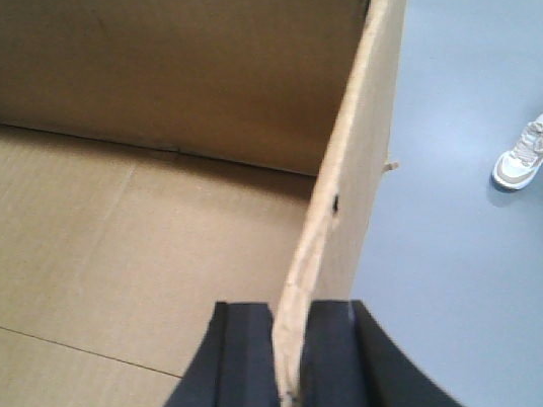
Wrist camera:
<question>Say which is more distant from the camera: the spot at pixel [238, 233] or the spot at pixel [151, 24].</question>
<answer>Of the two, the spot at pixel [238, 233] and the spot at pixel [151, 24], the farther is the spot at pixel [238, 233].</answer>
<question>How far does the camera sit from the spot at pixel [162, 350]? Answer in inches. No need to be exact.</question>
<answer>The depth of the spot at pixel [162, 350] is 12 in.</answer>
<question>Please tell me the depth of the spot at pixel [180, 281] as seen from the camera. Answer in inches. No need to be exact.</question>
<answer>Measured from the camera, the spot at pixel [180, 281] is 13 in away.</answer>
